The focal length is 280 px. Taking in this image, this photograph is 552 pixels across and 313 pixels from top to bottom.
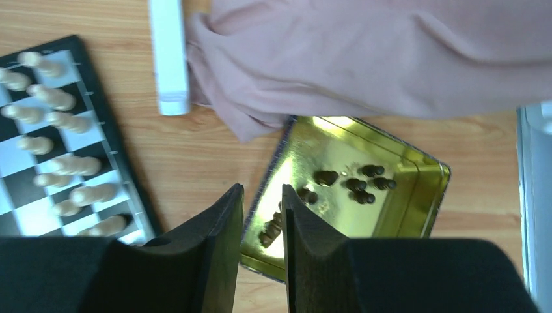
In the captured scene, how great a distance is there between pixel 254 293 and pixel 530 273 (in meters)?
0.345

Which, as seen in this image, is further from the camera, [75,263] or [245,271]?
[245,271]

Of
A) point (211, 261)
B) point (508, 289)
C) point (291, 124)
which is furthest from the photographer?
point (291, 124)

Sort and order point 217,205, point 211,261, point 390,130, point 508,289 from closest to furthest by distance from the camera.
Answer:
point 508,289 < point 211,261 < point 217,205 < point 390,130

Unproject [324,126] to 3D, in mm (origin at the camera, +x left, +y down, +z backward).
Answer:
(-58, -32, -318)

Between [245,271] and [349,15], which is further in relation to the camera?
[245,271]

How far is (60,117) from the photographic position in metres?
0.234

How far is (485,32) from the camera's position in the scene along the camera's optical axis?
158 mm

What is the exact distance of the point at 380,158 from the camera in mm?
327

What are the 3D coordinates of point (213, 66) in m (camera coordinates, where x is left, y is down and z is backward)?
(0.054, -0.080, -0.255)

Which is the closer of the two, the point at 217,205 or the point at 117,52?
the point at 217,205

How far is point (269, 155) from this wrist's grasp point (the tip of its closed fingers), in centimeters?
16.3

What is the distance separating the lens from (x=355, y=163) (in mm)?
322

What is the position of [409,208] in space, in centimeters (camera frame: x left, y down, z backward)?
(-15.6, 6.1, -32.0)

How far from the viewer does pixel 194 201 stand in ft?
0.971

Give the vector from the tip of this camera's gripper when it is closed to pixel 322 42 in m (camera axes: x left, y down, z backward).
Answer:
(-0.040, -0.097, -0.044)

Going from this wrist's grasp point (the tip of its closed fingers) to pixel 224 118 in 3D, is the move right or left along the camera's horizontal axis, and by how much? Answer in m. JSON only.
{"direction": "left", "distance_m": 0.044}

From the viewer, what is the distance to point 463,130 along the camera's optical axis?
0.348m

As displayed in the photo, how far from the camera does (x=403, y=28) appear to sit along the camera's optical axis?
18.4 centimetres

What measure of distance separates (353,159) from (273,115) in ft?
0.361

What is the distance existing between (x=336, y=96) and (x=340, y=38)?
0.044 metres

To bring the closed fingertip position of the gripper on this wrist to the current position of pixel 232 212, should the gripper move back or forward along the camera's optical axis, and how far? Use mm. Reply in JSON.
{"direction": "back", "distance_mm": 44}

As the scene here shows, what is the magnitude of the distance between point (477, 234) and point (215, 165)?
0.327 metres

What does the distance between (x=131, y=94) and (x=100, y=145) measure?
0.062m

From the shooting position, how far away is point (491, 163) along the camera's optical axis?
0.350 m

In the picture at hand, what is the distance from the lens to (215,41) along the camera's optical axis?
24.3 centimetres

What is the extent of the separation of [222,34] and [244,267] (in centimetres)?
22.5
